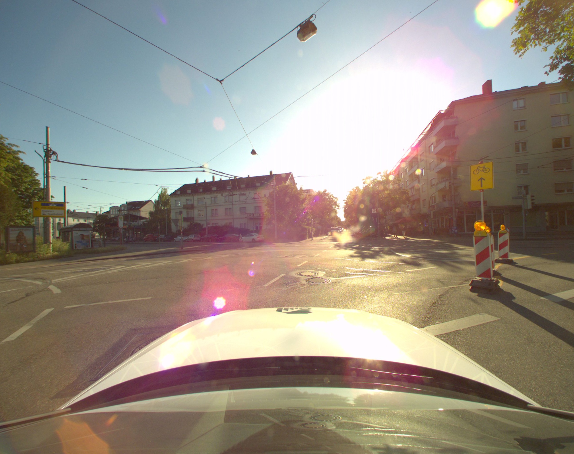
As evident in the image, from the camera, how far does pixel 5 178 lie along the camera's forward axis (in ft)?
57.2

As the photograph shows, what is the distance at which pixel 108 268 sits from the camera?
942 centimetres

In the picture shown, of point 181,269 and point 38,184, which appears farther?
point 38,184

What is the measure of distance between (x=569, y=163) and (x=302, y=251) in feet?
118

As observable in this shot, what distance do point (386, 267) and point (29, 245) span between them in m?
24.9

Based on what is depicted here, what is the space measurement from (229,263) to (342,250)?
7723 mm

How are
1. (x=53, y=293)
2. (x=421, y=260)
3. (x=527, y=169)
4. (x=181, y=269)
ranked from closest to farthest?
(x=53, y=293) → (x=181, y=269) → (x=421, y=260) → (x=527, y=169)

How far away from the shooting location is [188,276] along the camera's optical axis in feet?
22.6

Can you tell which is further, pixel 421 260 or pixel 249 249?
pixel 249 249

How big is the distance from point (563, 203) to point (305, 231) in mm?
31019

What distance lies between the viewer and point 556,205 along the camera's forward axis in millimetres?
26312

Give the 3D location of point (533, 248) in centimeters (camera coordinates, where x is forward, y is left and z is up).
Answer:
(1196, -1350, -125)

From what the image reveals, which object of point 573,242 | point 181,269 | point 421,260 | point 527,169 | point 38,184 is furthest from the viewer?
point 38,184

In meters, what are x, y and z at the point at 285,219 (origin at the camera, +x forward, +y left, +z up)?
(38.99, 1.04, 1.19)

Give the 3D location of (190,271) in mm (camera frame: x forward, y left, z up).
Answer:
(7938, 3726, -1655)

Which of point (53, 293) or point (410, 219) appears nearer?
point (53, 293)

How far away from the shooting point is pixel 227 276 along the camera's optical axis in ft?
22.5

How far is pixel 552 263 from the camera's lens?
773 cm

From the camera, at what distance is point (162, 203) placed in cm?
6477

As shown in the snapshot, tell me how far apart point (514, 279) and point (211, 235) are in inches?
1571

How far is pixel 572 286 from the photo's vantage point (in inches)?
197

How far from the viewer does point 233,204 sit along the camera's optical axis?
5885 centimetres

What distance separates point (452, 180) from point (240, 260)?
30.8 m
